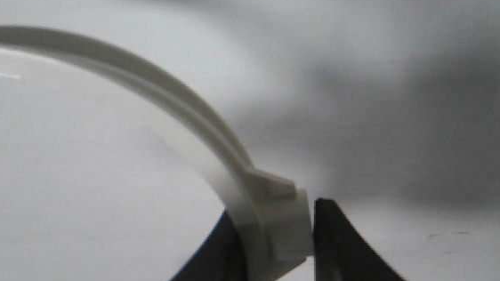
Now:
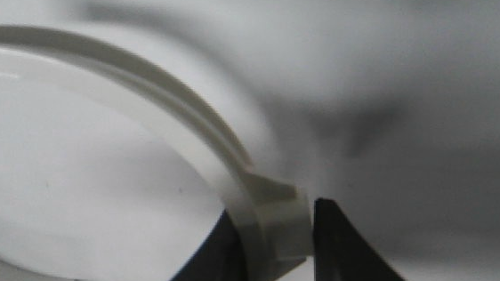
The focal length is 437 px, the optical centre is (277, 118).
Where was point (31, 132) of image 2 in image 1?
out of view
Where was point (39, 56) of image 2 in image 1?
moved
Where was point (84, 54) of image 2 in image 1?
moved
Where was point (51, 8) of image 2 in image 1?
out of view
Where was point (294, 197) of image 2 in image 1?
moved
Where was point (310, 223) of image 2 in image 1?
on the gripper
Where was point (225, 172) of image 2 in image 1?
moved
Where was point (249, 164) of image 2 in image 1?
moved
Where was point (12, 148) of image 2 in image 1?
out of view
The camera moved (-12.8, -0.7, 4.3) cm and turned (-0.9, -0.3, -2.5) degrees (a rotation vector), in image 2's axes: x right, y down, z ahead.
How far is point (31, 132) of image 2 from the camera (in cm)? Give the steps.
In image 1: out of view, so can't triangulate
Depth ≈ 14.7 cm
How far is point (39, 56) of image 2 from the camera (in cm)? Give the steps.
In image 1: it moved, so can't triangulate
Depth ≈ 8.7 cm
